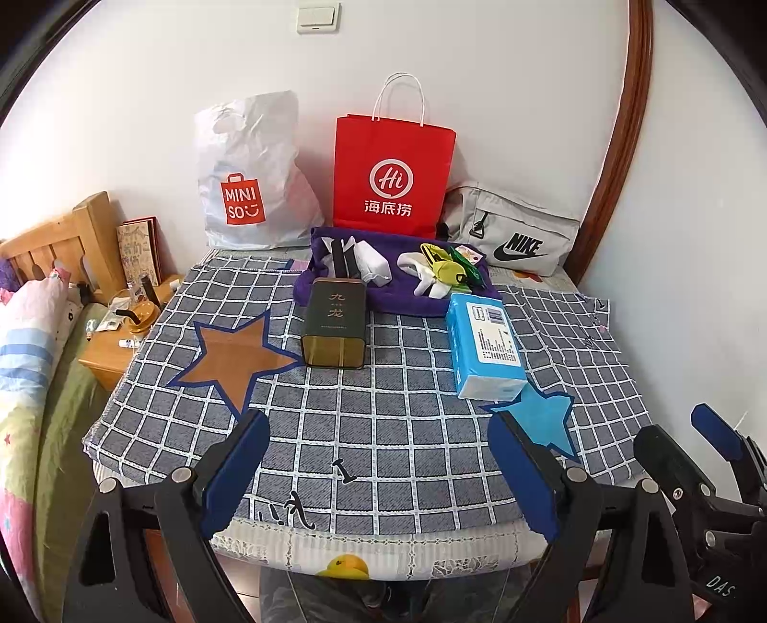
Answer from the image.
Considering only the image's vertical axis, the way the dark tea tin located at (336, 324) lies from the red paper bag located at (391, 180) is down.
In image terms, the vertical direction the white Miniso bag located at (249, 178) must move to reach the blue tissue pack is down.
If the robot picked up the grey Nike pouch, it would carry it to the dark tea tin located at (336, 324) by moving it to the left in the frame.
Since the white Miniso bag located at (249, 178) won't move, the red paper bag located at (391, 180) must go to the left in the image to meet it.
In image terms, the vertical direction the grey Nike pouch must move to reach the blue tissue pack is down.
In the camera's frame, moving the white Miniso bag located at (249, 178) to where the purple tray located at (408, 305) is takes 26.9 cm to the right, 22.4 cm down and 3.8 cm forward.
